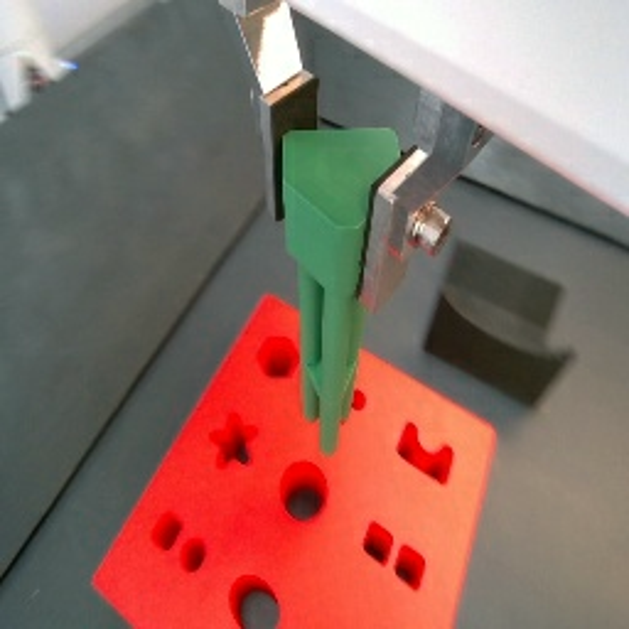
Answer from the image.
Q1. Distance from camera to the spot at (436, 517): does it exceed 20 centimetres? Reply YES or NO.
A1. YES

Q2. Say which is nearer to the lens: the spot at (497, 70) or the spot at (502, 573).
A2. the spot at (497, 70)

Q3. How far does the camera sit from the spot at (433, 330) in cm? No need to be exact.
A3. approx. 39 centimetres

Q4. Compute the depth of the spot at (207, 497) in camera coordinates. I need it in cm. No need to be exact.
A4. approx. 30 centimetres

